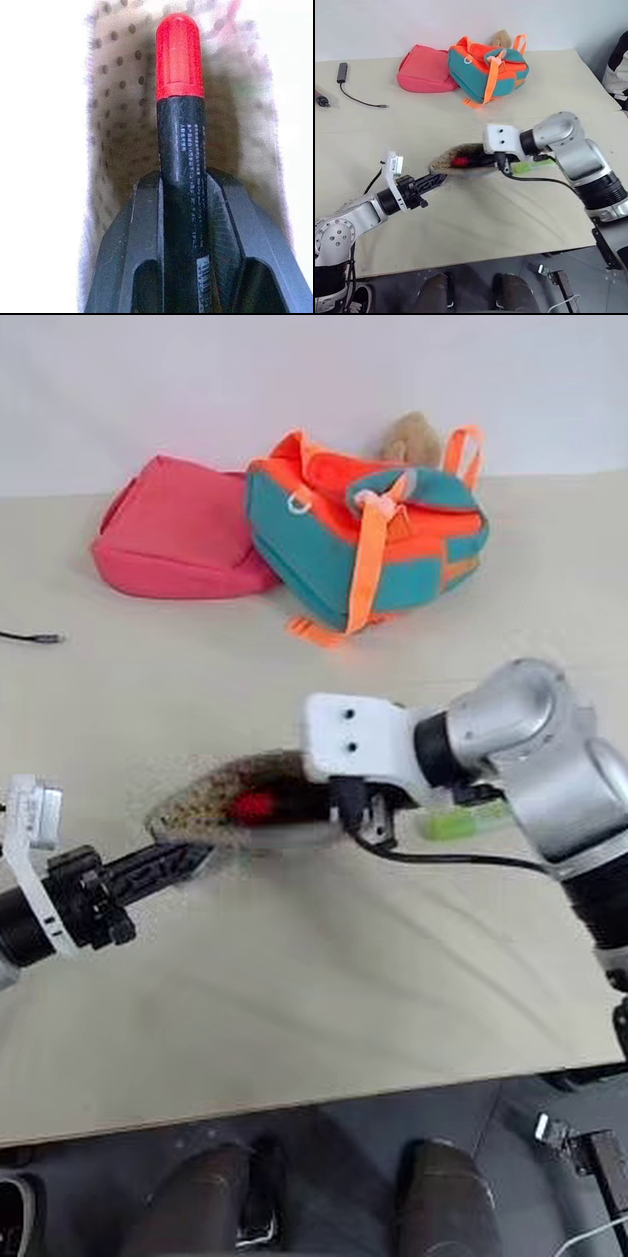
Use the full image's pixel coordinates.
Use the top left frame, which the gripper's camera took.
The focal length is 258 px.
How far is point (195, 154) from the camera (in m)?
0.09
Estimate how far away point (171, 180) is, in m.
0.09
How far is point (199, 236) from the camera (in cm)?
8.3
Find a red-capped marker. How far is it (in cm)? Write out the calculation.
Location: (179, 59)
Opposite edges: (160, 164), (204, 162)
Span in the image = sqrt((204 - 160)^2 + (164 - 162)^2) = 44 px
Actual span: about 1.5 cm
Depth = focal length * actual span / span in the image = 258 * 1.5 / 44 = 8.8 cm
